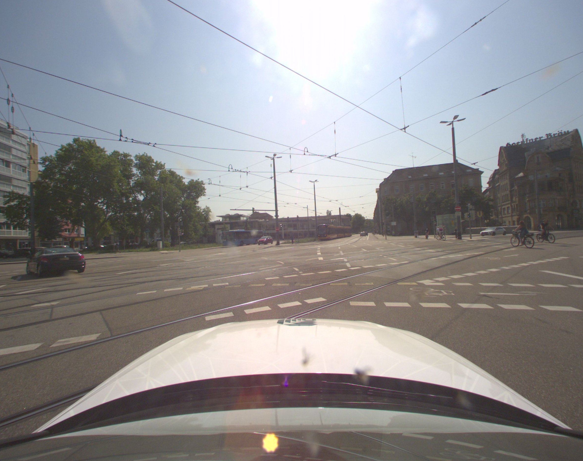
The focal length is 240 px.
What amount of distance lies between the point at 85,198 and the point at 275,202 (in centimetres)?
3613

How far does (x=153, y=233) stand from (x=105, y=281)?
43956mm

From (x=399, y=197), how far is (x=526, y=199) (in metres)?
31.8

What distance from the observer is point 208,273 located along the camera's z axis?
10.2 metres

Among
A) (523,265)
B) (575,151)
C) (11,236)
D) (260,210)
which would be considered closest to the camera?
(523,265)

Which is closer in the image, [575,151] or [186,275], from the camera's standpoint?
[186,275]

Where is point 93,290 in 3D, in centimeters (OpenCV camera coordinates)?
(-629, 189, 764)

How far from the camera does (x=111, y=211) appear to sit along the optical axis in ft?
169

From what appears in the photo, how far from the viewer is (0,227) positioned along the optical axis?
40356 mm

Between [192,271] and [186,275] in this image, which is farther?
[192,271]

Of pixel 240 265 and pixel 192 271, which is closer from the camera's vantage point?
pixel 192 271

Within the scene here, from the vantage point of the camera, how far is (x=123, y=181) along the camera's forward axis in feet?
141

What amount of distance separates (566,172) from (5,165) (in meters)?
120

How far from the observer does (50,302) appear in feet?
20.8

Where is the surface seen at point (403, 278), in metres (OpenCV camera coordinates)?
(3.31, 1.41, 7.04)

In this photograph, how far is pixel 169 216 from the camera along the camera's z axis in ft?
172

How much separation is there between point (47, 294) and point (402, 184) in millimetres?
73873

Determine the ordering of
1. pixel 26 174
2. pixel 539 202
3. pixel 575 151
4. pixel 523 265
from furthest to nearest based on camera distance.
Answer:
pixel 575 151 > pixel 539 202 > pixel 26 174 > pixel 523 265

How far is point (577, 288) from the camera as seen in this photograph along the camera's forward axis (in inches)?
219

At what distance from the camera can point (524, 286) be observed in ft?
18.9

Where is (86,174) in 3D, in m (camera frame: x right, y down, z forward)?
(-31.11, -8.41, 36.42)

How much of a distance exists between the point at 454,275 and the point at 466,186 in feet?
198

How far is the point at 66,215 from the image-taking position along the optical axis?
40.6 metres
